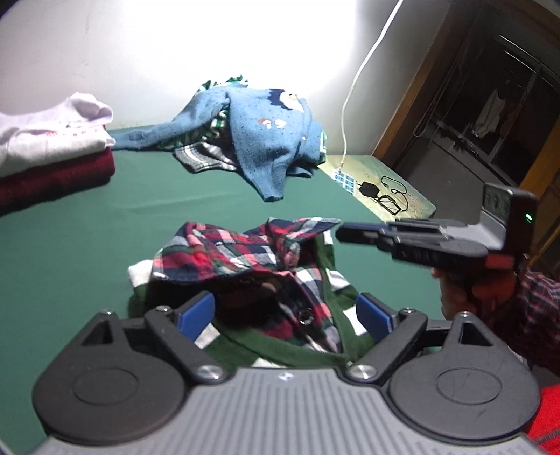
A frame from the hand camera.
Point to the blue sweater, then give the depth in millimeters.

266,140, 451 millimetres

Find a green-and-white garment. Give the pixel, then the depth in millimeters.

314,351, 180 millimetres

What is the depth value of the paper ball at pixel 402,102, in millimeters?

I can't tell, because I don't see any paper ball.

